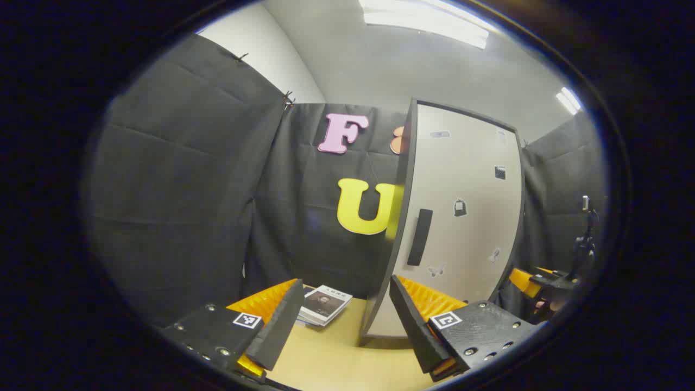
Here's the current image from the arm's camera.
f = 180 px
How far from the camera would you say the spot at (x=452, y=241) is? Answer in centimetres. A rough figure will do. 38
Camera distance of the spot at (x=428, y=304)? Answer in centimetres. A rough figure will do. 8
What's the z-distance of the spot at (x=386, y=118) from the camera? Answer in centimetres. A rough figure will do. 106
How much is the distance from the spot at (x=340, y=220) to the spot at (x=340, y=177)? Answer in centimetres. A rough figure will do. 28
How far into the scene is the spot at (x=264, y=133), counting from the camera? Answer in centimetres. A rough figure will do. 99
